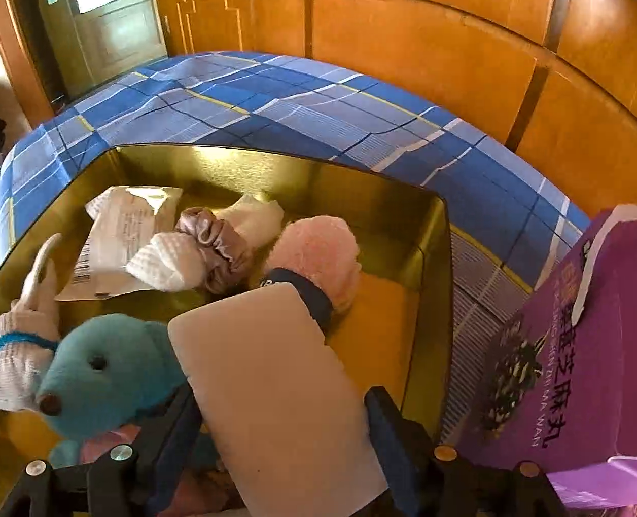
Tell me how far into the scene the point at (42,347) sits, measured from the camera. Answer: About 11 cm
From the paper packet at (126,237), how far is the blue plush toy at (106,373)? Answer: About 10 cm
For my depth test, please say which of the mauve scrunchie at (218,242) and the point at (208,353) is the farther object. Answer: The mauve scrunchie at (218,242)
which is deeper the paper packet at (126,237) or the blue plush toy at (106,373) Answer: The paper packet
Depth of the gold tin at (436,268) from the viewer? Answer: About 17 cm
